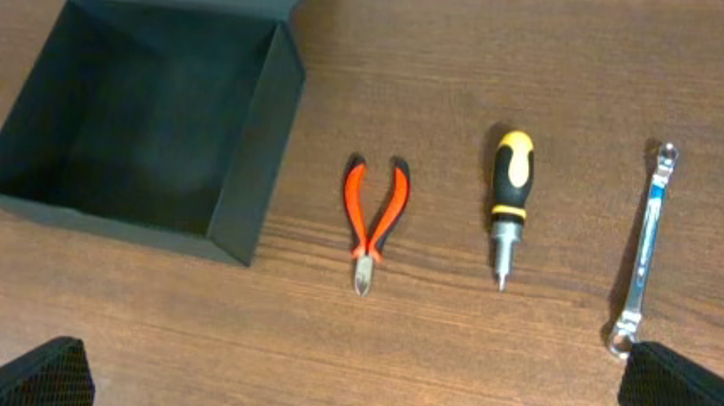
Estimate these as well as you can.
> left/right distance from the fingertips to the black-and-yellow stubby screwdriver at (514, 170)
(A) right: 116 mm (B) left: 116 mm
A
> With 100 mm more along my pointing direction, would I still be short of the silver wrench at (622, 332)?
(A) Yes (B) No
A
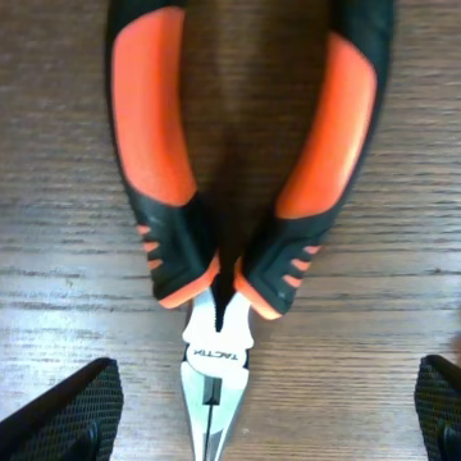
> left/right distance from the fingertips to the pliers at (186, 281)
[millimeters] Roughly is fine.
Left: 19 mm.
> With 30 mm more along my pointing direction, would I still be short of the pliers at (186, 281)?
(A) No (B) Yes
A
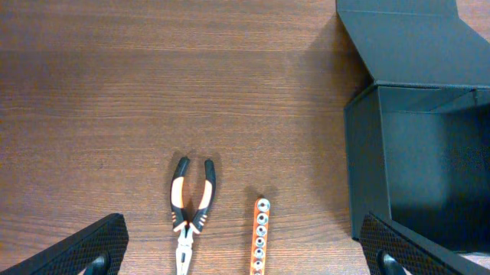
> left/right distance from the fingertips to the socket strip at (262, 205)
(A) right: 22 mm (B) left: 22 mm
A
> With 300 mm more along my pointing direction, would I still be short of the pliers at (189, 228)?
(A) No (B) Yes
A
